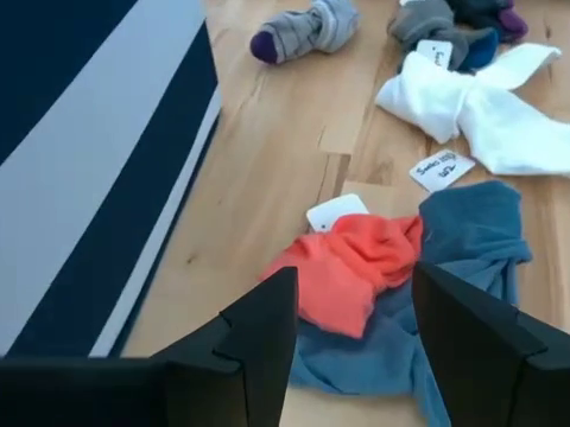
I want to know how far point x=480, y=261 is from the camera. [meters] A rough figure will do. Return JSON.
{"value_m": 0.23}

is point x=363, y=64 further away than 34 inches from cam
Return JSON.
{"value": false}

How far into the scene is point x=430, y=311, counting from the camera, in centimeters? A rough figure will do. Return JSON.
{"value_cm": 9}

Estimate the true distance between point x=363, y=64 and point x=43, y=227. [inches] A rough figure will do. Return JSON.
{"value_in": 14}

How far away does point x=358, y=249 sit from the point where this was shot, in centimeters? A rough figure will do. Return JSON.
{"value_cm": 25}

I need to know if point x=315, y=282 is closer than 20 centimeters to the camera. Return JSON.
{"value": false}

